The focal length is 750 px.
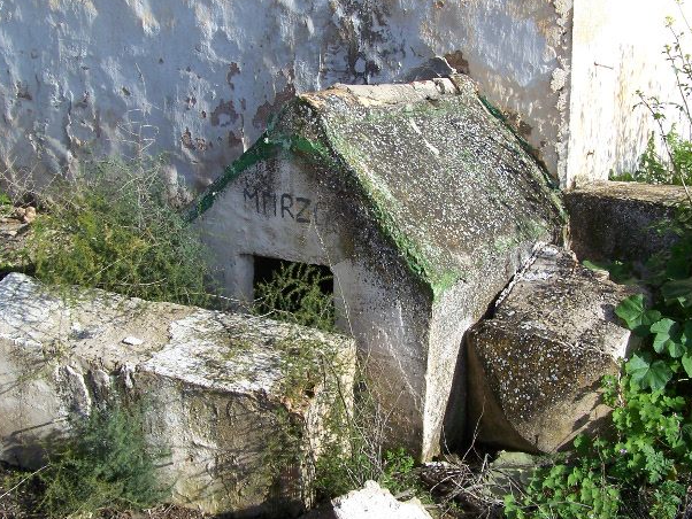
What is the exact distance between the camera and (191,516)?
2816 mm

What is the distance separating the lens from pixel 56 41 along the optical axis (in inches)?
204

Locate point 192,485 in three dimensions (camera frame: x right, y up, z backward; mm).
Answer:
(-576, -848, -2806)

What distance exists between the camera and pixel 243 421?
2.65 m

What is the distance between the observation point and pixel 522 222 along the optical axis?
3480mm

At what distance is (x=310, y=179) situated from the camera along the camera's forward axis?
306 centimetres

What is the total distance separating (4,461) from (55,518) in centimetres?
53

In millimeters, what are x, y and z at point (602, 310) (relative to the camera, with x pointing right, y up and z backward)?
(1041, -207, -3010)

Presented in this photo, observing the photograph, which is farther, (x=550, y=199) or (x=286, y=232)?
(x=550, y=199)

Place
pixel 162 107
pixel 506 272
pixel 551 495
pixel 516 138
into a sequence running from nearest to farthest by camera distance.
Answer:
pixel 551 495
pixel 506 272
pixel 516 138
pixel 162 107

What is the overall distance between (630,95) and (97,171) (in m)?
3.14

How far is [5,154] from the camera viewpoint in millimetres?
5666

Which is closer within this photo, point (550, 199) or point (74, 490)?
point (74, 490)

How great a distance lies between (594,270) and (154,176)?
2.26 m

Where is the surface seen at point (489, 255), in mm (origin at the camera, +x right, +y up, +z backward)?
(607, 17, -3158)

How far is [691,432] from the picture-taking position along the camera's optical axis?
276cm

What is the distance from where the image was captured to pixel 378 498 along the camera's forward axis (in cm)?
256

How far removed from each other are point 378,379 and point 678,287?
1.29 m

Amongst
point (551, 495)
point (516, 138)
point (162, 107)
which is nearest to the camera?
point (551, 495)

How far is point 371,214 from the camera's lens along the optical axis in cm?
291

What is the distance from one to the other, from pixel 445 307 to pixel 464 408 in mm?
554

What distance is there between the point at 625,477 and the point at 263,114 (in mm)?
3023

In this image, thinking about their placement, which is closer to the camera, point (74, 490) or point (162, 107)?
point (74, 490)
